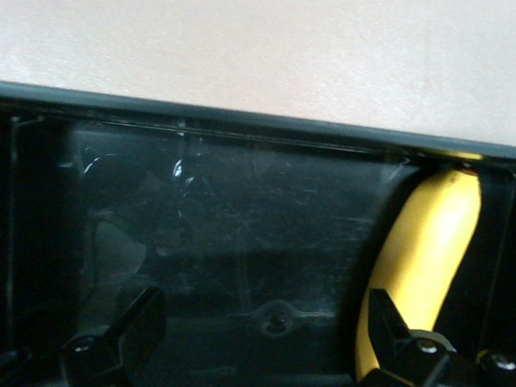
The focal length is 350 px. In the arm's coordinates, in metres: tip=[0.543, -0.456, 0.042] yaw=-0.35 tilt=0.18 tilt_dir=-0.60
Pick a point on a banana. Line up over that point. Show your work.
Banana: at (431, 240)
Where the gripper would land: (258, 270)
Gap right in the image ≈ 0.092 m
Gap up in the image ≈ 0.023 m
Image right, in the arm's axes = (cos(yaw), sin(yaw)) = (cos(-0.35), sin(-0.35)) = (0.939, -0.343)
Image up, in the arm's axes = (-sin(yaw), cos(yaw)) = (0.343, 0.939)
Move = gap right · image right + gap up · image up = 0.092 · (0.939, -0.343) + 0.023 · (0.343, 0.939) = (0.094, -0.010) m
Target = tip + move = (0.543, -0.456) + (0.094, -0.010) = (0.637, -0.466) m
Length of the move = √(0.094² + (-0.010)²) = 0.095 m
Lined up to begin with (within 0.02 m)? 0.095 ≥ 0.02, so no
